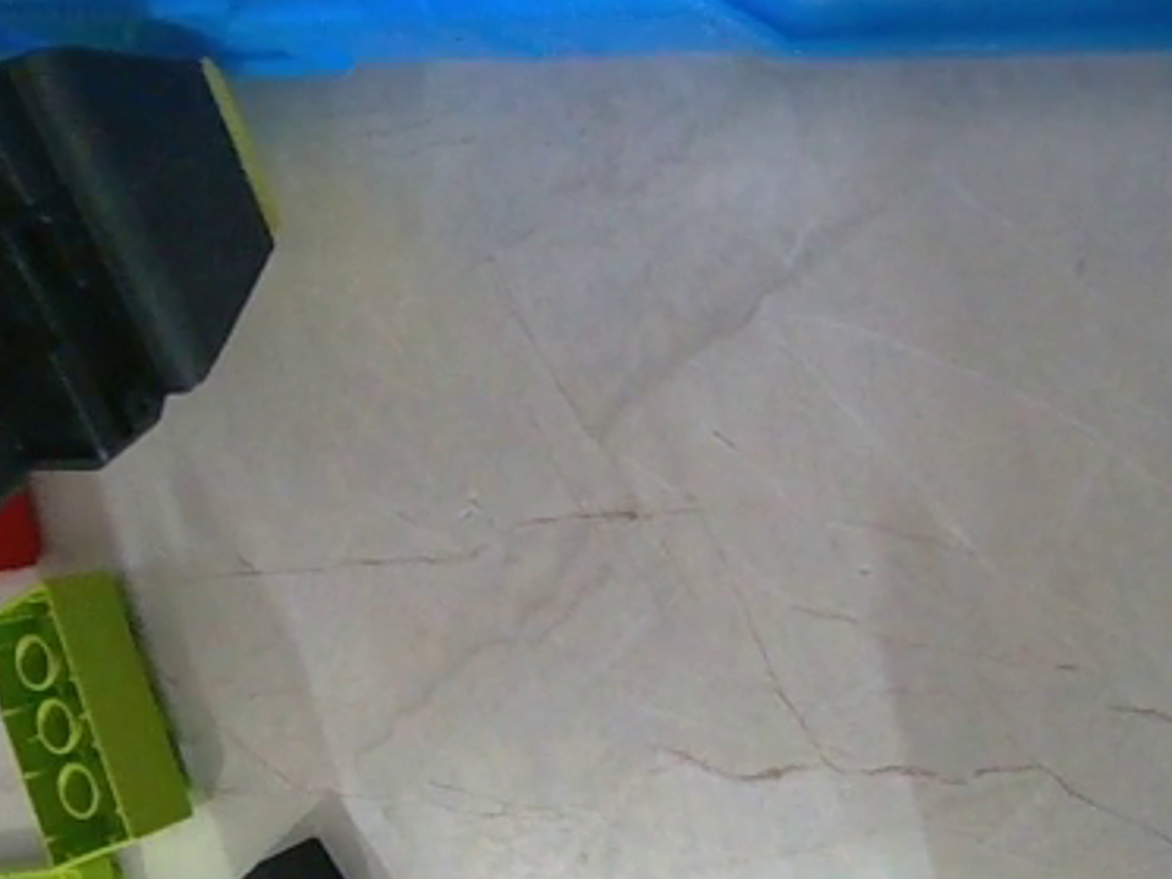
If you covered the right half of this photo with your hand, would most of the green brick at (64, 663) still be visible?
Yes

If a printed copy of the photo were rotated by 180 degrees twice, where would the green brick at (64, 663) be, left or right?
Left

